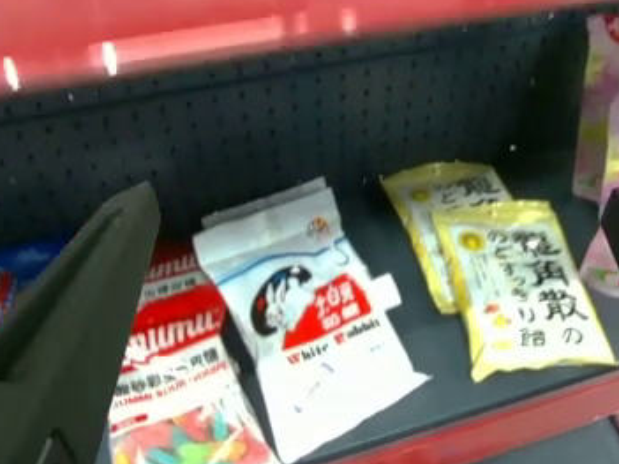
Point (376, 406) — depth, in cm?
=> 47.8
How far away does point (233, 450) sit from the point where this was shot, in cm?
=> 45.4
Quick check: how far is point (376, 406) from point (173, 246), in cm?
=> 26.0
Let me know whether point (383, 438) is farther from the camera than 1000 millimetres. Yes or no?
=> No.
